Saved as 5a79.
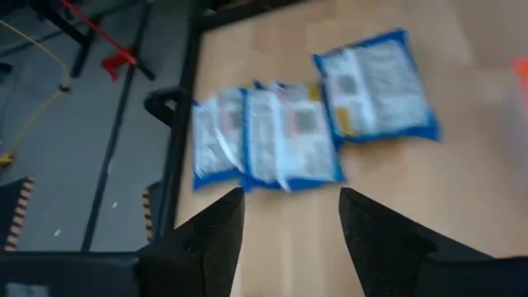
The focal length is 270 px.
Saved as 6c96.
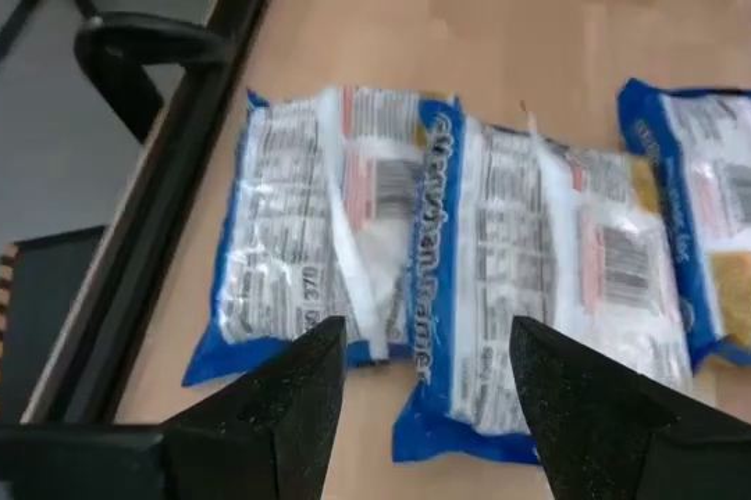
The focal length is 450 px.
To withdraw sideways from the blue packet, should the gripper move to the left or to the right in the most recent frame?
left
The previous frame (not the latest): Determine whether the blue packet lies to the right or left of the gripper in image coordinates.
right
